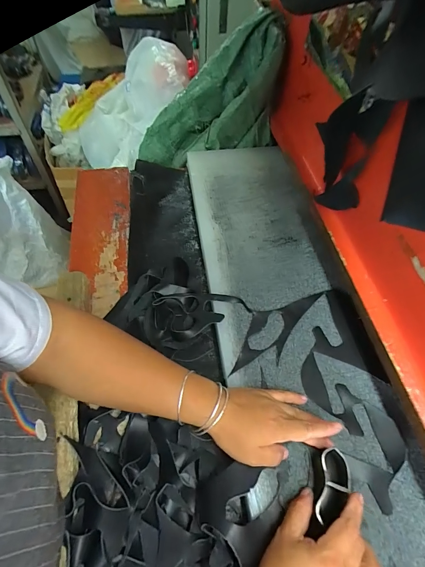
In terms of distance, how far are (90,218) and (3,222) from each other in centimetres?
87.2

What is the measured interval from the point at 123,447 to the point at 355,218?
1.467 ft

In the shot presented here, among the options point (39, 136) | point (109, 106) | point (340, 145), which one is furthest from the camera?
point (39, 136)

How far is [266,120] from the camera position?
2.116ft

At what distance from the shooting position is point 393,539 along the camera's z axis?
350mm

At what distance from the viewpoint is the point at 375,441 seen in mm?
399

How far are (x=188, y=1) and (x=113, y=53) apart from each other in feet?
4.55

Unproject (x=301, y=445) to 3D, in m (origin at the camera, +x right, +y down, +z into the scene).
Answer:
(0.113, 0.205, 0.397)

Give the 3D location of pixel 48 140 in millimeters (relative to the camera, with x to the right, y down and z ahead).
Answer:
(-677, -590, 1295)

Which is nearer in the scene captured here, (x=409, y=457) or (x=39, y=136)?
(x=409, y=457)

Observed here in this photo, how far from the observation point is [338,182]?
47.4 cm

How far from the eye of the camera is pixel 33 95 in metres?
1.24

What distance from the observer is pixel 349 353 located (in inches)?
18.34

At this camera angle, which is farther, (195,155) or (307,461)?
(195,155)

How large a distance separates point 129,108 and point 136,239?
2.614 feet

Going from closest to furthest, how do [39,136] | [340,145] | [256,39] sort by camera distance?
[340,145], [256,39], [39,136]

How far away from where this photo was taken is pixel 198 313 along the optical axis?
1.640 ft

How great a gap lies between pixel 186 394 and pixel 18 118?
4.044 ft

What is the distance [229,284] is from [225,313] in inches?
2.10

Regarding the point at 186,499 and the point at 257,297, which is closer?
the point at 186,499

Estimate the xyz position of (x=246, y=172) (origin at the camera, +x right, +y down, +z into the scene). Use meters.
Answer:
(0.070, -0.229, 0.646)

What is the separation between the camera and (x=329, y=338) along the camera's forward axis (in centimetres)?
47.4

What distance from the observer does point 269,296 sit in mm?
512
